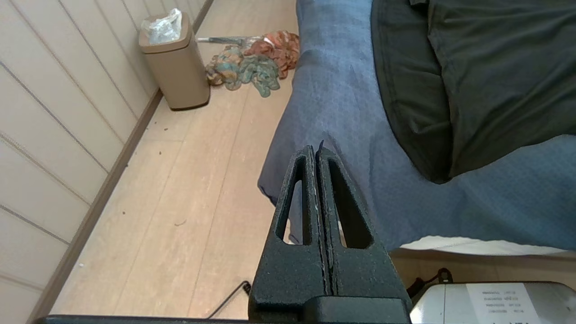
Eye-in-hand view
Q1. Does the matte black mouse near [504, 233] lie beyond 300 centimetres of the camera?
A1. no matte black mouse visible

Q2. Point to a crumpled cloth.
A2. [252, 63]

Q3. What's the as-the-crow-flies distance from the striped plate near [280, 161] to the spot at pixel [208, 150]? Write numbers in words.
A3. striped plate not visible

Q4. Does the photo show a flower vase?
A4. nope

